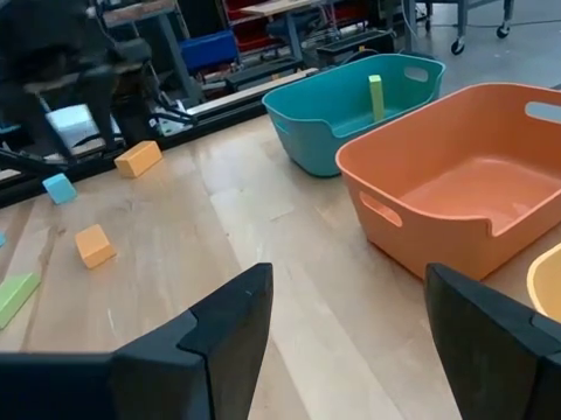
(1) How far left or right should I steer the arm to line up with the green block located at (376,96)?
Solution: 7.2 centimeters right
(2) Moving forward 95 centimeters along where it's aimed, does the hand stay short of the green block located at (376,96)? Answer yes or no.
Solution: no
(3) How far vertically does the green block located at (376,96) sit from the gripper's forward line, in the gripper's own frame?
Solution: 2.4 centimeters up
